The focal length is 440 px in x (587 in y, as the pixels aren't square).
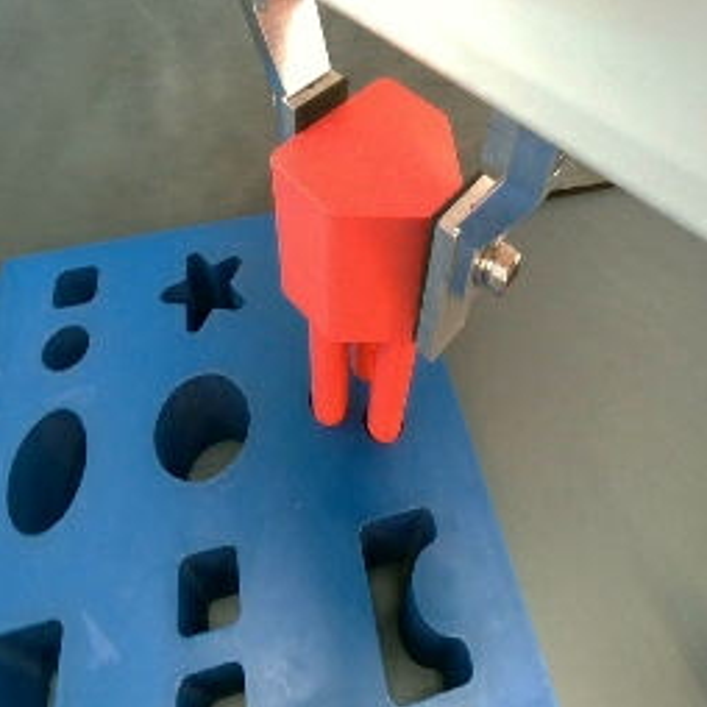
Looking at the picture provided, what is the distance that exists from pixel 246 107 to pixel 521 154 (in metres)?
0.255

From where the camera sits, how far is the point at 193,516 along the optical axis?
7.02 inches

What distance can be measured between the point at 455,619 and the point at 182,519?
112 mm

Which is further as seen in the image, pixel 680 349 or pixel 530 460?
pixel 680 349

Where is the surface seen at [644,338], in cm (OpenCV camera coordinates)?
(19.7, -0.8, 29.6)

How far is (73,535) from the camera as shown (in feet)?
0.566

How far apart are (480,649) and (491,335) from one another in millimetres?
169

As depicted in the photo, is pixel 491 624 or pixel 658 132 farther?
pixel 491 624

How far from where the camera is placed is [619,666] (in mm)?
203

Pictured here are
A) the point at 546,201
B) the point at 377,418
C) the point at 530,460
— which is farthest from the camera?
the point at 546,201

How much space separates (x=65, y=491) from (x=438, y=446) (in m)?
0.190

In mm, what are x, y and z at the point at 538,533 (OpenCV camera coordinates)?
(98, 72, 231)

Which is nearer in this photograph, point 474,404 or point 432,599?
point 432,599

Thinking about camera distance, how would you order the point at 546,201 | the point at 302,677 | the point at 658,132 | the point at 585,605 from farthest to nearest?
1. the point at 546,201
2. the point at 585,605
3. the point at 302,677
4. the point at 658,132

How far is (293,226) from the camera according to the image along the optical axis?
13.1 cm

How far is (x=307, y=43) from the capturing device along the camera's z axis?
0.132 meters

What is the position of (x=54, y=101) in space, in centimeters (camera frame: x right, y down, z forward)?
(-19.4, -12.2, 27.6)

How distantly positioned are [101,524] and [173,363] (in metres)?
0.064

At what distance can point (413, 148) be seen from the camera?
13.3cm

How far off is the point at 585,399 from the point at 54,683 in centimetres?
30.4

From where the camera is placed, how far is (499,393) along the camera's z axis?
0.272 meters

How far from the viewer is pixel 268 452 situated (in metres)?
0.193

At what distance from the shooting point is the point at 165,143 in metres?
0.293
